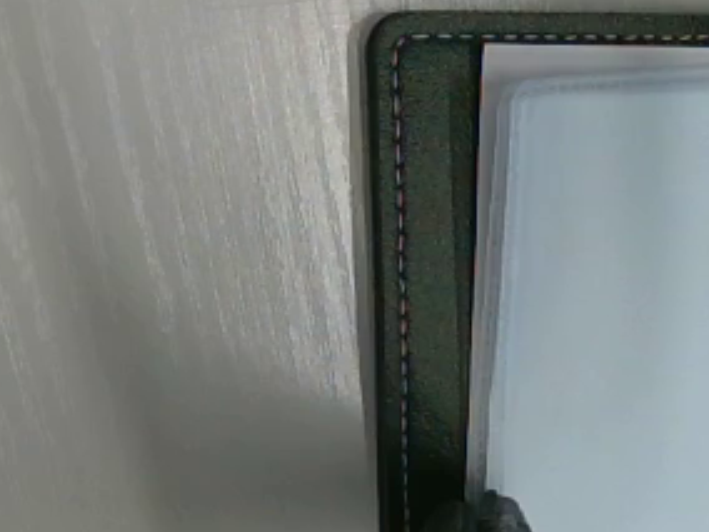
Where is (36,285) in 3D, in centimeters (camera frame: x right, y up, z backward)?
(-3.8, -0.3, -12.2)

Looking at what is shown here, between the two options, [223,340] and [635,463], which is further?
[635,463]

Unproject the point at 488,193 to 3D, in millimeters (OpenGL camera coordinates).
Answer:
(19, 10, -137)

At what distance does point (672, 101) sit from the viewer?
0.468 ft

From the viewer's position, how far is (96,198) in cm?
12.2

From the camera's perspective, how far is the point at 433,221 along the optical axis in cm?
13.6

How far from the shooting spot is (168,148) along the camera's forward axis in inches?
4.90

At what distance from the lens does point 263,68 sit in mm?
127

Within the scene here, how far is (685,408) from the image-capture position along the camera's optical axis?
0.154m

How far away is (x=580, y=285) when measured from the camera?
0.471 feet

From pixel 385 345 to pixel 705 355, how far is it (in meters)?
0.055

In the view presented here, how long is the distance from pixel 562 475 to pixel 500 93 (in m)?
0.059

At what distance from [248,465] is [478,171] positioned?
0.169 ft

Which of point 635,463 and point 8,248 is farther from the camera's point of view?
point 635,463

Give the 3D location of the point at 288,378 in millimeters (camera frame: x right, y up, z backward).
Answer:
(-9, -16, -135)

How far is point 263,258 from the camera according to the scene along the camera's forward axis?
0.430ft

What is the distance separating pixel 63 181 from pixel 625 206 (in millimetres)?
77

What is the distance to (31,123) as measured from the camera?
0.118m
